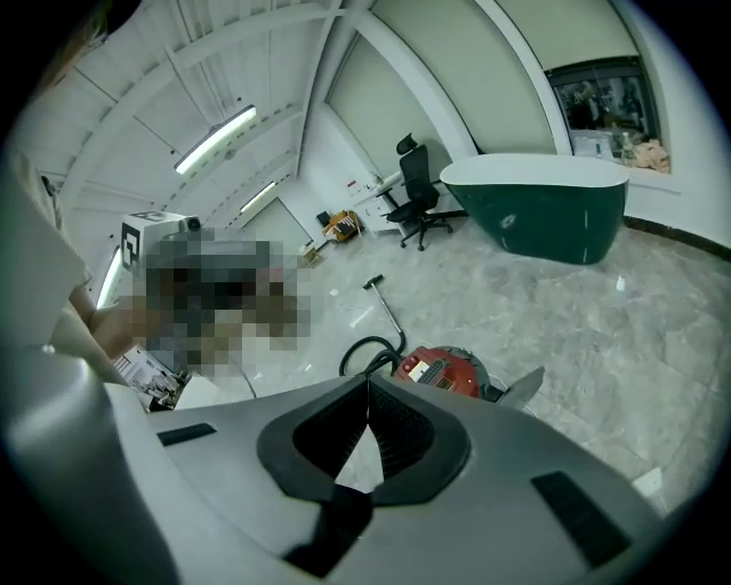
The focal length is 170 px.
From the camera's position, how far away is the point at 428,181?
1.62 meters

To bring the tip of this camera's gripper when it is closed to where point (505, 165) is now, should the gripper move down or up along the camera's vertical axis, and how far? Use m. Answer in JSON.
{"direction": "up", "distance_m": 1.068}

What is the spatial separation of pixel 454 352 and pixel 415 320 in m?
0.70

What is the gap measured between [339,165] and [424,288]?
3109 millimetres

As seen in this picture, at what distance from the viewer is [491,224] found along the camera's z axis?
39.79 inches

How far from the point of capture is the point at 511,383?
575 millimetres

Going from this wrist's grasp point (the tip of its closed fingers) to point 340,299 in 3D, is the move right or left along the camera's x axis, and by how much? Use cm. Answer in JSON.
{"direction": "left", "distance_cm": 30.7}

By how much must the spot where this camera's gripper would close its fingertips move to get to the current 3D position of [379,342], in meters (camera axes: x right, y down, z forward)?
(0.109, 0.315, 1.137)

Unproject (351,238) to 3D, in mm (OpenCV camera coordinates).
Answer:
(-387, -1422, 4445)

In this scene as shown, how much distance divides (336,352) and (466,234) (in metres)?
1.69

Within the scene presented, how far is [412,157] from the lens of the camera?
1.65 metres

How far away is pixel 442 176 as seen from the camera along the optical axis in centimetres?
112.9

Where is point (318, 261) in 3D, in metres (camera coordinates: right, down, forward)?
(-1.357, -0.883, 4.788)

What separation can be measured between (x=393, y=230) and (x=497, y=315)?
2.45m

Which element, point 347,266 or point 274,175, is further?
point 274,175

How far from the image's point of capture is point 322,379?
1.31 metres

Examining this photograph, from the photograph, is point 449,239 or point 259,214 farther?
point 259,214

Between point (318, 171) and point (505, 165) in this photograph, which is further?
point (318, 171)

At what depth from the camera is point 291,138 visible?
2917 mm

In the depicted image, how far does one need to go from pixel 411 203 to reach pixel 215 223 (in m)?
4.57

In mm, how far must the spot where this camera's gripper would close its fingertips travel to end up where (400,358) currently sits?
702

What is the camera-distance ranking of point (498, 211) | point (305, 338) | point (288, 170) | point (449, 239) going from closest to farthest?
point (498, 211)
point (449, 239)
point (305, 338)
point (288, 170)

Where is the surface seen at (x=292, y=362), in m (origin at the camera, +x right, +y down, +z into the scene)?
(-0.800, 0.776, 1.747)

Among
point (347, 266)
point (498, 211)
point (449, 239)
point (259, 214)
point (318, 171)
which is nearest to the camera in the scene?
point (498, 211)

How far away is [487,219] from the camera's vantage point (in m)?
1.01

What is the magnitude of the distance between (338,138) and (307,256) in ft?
10.01

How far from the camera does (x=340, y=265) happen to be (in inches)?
126.62
